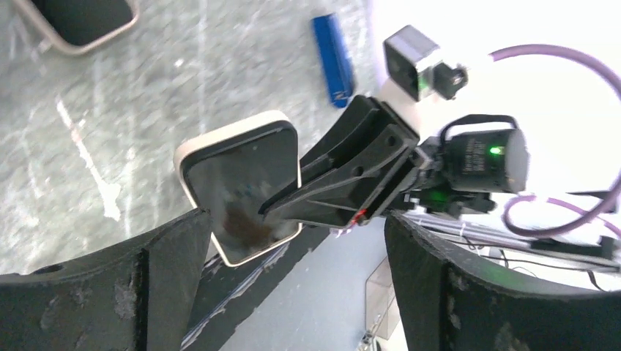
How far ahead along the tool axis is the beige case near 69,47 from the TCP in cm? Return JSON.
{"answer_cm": 14.9}
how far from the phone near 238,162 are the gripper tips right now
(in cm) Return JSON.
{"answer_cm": 5.7}
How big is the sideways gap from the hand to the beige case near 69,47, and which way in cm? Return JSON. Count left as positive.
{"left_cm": 18.1}
